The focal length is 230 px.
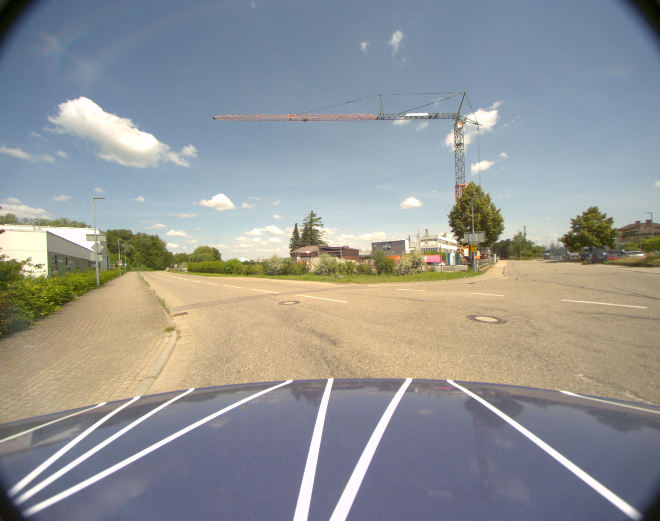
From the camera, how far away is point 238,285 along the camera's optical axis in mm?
17571

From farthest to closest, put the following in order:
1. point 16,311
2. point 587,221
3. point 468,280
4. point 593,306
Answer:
point 587,221, point 468,280, point 593,306, point 16,311

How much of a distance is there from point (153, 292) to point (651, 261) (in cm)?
3652

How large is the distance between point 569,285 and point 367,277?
40.7 ft

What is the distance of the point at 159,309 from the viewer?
8.42 m

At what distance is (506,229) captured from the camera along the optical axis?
28.1 meters

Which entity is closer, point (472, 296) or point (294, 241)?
point (472, 296)

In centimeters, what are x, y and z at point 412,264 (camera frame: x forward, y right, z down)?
(1984, 694, 16)

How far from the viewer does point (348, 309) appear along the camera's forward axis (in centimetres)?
766

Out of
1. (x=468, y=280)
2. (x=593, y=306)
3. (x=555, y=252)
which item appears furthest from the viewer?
(x=555, y=252)

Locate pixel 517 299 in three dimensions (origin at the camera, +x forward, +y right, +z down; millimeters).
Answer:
(8423, 6755, 1337)

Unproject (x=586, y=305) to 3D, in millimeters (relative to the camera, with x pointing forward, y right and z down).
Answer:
(7146, 7868, 1297)

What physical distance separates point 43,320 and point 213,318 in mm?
4641

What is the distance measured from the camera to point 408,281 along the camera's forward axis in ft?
52.9

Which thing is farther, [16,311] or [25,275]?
[25,275]

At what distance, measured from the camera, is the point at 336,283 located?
17540 millimetres

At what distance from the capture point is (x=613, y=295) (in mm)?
8710

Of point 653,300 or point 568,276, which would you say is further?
point 568,276

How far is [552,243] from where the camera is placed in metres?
68.9

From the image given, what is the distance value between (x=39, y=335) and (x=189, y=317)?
303cm

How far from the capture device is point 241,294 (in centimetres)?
1199

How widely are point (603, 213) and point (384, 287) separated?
52203 mm

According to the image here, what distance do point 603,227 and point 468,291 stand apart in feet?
157
